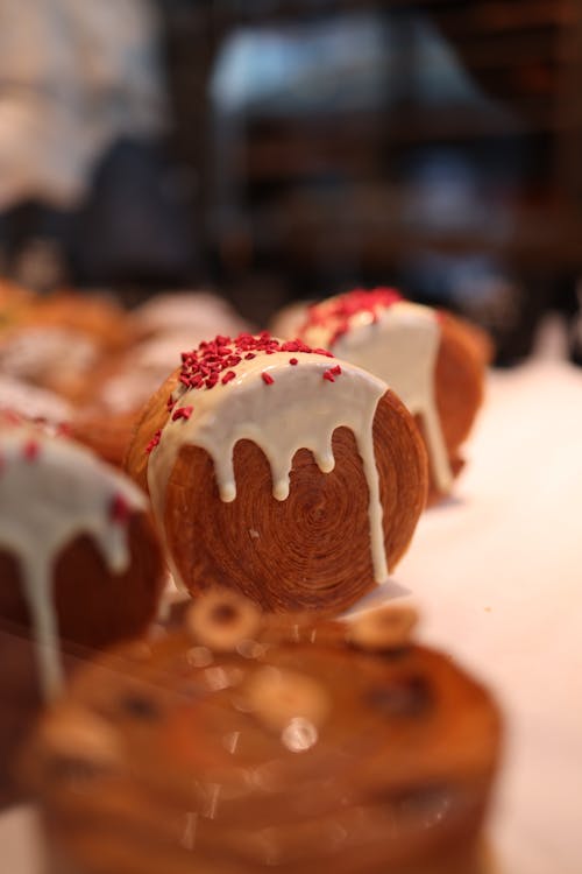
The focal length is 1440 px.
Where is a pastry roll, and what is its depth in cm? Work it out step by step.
Position in the image: (281, 472)
Opposite edges: (150, 402), (406, 544)
Size in the image = √((406 − 150)² + (544 − 402)²) = 293 px
Physical size ≈ 9.4 cm
Distance = focal length × physical size ÷ size in the image = 1440 × 9.4 ÷ 293 = 46.2 cm
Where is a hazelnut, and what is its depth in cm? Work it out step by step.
Position in the image: (222, 620)
Opposite edges: (185, 621), (260, 619)
Size in the image = √((260 − 185)² + (621 − 619)²) = 75 px
Physical size ≈ 2.0 cm
Distance = focal length × physical size ÷ size in the image = 1440 × 2.0 ÷ 75 = 38.4 cm
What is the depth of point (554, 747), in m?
0.379
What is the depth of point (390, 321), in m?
0.572
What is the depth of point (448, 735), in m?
0.344
